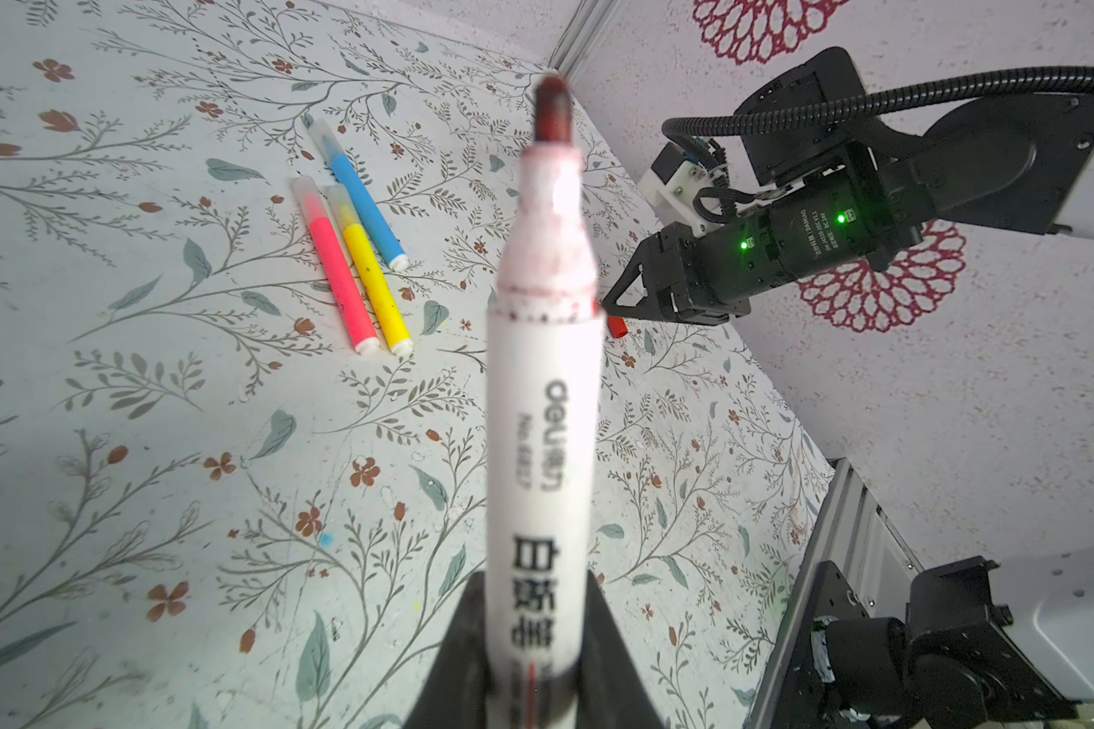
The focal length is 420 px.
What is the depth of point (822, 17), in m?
0.512
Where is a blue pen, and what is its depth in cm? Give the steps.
Pixel: (337, 159)
Edge pixels: (312, 117), (402, 270)
Size in pixels = √((402 − 312)² + (270 − 117)²) = 178 px
True size ≈ 14.1 cm
Distance from the camera = focal length × true size / size in pixels = 420 × 14.1 / 178 = 33.3 cm
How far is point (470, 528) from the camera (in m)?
0.264
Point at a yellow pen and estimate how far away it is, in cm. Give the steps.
Pixel: (383, 304)
Edge pixels: (333, 186), (405, 356)
Size in pixels = √((405 − 333)² + (356 − 186)²) = 185 px
True size ≈ 13.7 cm
Distance from the camera = focal length × true size / size in pixels = 420 × 13.7 / 185 = 31.1 cm
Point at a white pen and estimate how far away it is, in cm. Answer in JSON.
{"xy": [543, 317], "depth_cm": 5.1}
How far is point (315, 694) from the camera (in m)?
0.190
